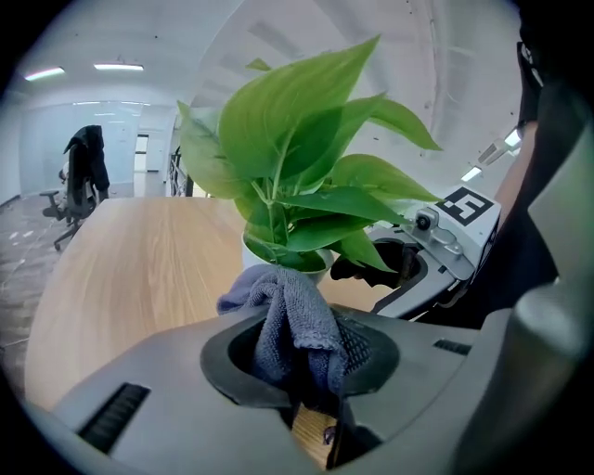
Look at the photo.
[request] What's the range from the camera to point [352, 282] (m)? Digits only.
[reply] 0.299
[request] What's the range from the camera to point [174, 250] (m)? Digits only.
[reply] 0.217
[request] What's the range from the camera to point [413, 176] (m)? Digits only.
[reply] 3.835
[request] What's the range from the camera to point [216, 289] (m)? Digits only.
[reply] 0.181
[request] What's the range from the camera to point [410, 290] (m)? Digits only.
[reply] 0.101
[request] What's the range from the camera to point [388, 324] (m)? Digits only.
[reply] 0.063
